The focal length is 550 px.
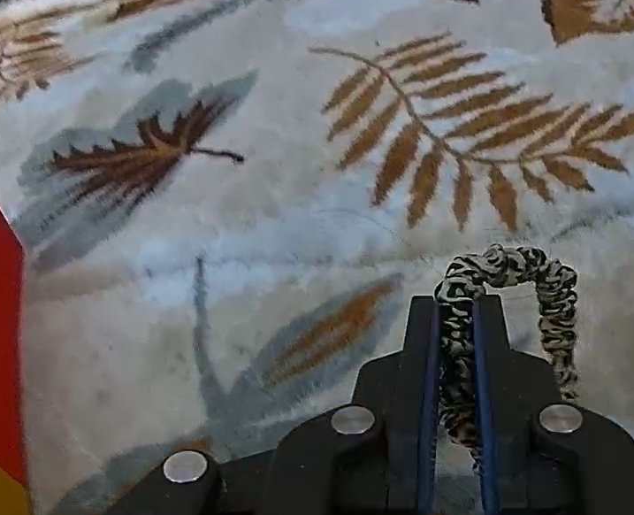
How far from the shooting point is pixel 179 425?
16.7 centimetres

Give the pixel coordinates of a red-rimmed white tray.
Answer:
(2,376)

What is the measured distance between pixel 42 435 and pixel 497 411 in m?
0.163

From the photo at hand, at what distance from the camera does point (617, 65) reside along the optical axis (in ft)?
0.783

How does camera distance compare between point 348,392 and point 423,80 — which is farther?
point 423,80

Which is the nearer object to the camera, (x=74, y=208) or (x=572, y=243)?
(x=572, y=243)

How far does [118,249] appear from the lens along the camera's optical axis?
0.223 meters

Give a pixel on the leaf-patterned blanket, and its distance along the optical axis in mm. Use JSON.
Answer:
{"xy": [373, 128], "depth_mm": 245}

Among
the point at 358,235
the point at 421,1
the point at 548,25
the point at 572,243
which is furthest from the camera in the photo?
the point at 421,1

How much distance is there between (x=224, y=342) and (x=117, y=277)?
0.202ft

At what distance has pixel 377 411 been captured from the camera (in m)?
0.087

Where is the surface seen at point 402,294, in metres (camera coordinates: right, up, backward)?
(0.029, -0.013, -0.185)

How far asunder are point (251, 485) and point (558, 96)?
22.7 cm

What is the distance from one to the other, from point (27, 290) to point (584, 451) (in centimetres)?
22.6

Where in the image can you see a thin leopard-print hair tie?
[532, 288]

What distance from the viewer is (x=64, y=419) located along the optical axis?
0.176 m

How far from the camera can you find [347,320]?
182 millimetres

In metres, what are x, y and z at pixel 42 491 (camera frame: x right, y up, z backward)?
(-0.098, -0.082, -0.159)

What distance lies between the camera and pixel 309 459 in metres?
0.078

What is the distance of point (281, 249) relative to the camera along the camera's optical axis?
0.204 metres
